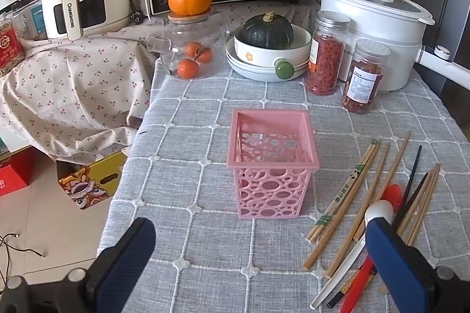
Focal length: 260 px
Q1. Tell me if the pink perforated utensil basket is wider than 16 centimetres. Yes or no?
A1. no

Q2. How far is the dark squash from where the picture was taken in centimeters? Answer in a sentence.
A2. It's roughly 42.5 centimetres from the lens.

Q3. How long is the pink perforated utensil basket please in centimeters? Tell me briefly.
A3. Probably 11.8 centimetres.

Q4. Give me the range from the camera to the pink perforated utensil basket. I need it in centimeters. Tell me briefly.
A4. Somewhere near 22.8 centimetres.

